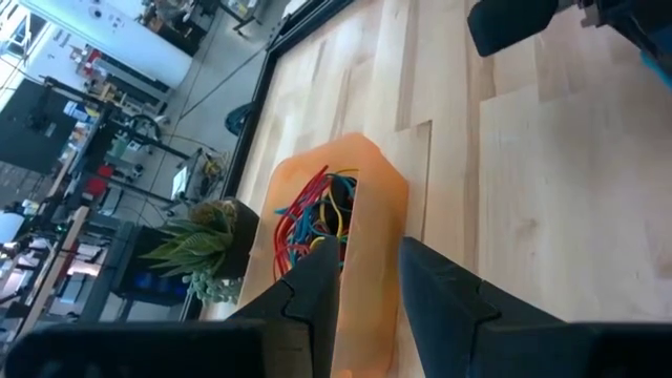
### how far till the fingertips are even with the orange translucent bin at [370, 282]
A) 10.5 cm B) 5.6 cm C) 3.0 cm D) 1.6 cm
A

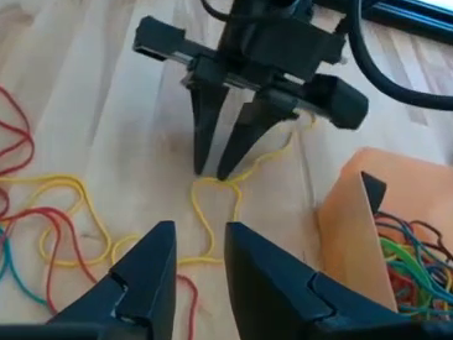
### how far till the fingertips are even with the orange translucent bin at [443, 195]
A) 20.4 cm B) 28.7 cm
A

